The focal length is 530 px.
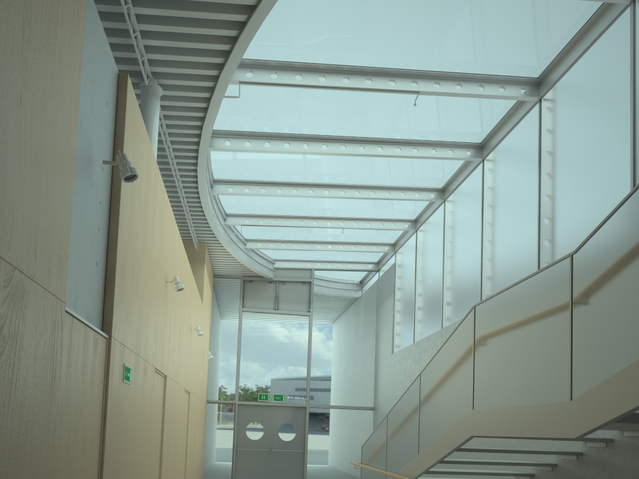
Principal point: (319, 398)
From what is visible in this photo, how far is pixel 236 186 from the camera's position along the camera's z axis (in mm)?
9866

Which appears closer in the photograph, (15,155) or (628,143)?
(15,155)

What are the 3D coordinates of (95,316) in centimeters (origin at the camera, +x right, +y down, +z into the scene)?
(-160, -58, 380)

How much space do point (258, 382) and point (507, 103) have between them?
928 cm

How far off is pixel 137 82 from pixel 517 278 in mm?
5410

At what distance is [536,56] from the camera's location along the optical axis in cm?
654

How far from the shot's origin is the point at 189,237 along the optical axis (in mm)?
11521

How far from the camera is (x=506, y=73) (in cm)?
687

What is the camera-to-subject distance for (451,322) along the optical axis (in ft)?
32.2

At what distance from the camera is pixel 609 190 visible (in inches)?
221

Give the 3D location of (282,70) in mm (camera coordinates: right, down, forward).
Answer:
(-461, -4070, 6589)

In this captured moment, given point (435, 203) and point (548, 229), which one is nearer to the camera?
point (548, 229)

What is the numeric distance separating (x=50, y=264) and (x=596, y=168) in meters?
5.73

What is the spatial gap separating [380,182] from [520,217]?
3445mm

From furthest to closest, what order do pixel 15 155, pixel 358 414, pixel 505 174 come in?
pixel 358 414
pixel 505 174
pixel 15 155

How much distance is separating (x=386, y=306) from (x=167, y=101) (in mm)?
8802

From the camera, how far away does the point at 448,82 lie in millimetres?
6896

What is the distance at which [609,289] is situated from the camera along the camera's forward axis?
3.20 metres

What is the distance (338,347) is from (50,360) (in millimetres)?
12661

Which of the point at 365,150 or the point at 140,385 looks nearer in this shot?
the point at 140,385

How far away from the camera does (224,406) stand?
48.0 ft

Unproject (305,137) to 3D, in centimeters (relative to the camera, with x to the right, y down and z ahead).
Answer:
(-22, -408, 830)

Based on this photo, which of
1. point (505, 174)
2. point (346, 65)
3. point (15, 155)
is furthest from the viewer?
point (505, 174)
